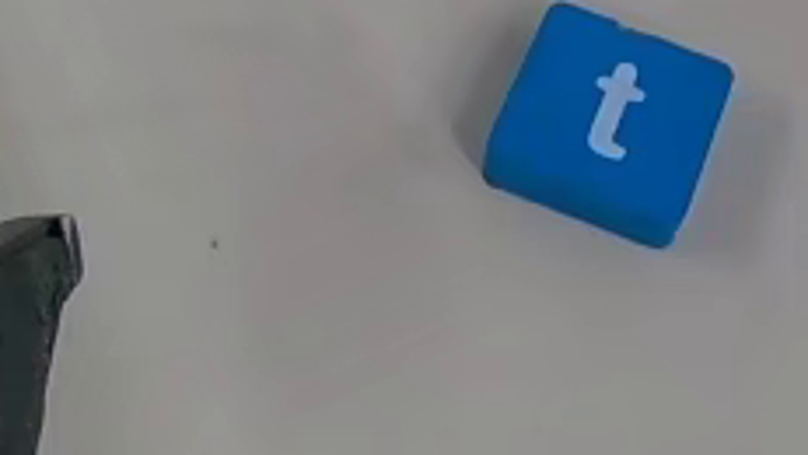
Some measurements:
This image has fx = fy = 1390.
The blue block at pixel (603,131) — how wide is it in reality? Tell me briefly.
Answer: Close to 32 mm.
Need depth of the blue block at pixel (603,131) from the camera. Tell me briefly.
Answer: Depth: 213 mm.
